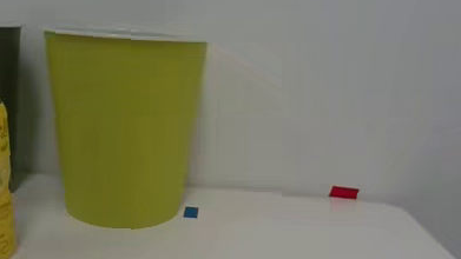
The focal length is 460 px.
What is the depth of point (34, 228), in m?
0.558
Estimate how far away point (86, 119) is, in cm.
52.4
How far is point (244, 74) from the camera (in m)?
0.666
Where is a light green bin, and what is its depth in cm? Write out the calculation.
Position in the image: (123, 124)
Edge pixels: (117, 226), (126, 33)
Apparent size = √((126 − 117)² + (226 − 33)²) = 193 px
Physical size ≈ 23.0 cm
Distance = focal length × physical size / apparent size = 460 × 23.0 / 193 = 54.8 cm
